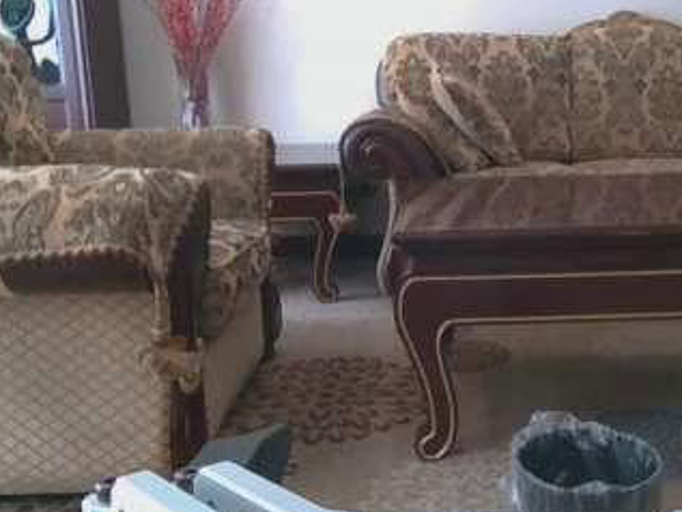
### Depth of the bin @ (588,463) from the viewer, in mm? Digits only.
1300

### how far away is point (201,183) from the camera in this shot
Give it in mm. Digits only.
1491

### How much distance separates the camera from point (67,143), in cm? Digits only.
240.3

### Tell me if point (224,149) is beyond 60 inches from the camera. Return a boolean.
true

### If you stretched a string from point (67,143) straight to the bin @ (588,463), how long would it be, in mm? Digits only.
1696

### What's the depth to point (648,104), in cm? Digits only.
325.3

